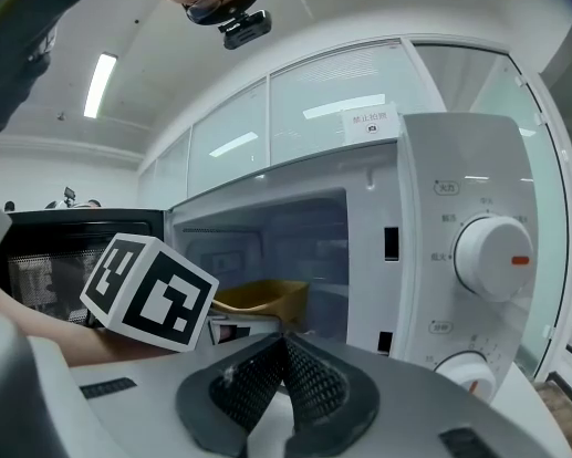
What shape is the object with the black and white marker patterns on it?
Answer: It is a cube.
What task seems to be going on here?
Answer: A gripper seems to be putting something into a microwave or taking something out of it.
What is the distance between the camera and the container at pixel (x=260, y=294) in cm?
Answer: 31.8
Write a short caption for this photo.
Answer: Gripper facing an open microwave
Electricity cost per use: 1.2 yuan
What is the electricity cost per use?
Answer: The electricity cost per use is 1.2 yuan.
